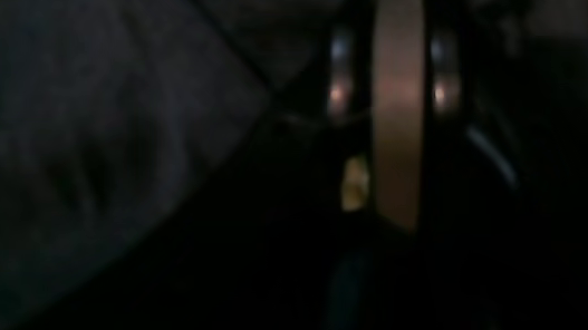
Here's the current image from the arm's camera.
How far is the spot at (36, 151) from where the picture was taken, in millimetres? 146
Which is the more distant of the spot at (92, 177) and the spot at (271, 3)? spot at (92, 177)
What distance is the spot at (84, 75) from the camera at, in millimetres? 137
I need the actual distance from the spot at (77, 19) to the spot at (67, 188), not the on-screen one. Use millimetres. 37
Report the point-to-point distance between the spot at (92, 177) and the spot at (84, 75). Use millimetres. 22
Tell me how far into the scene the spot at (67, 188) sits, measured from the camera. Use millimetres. 147
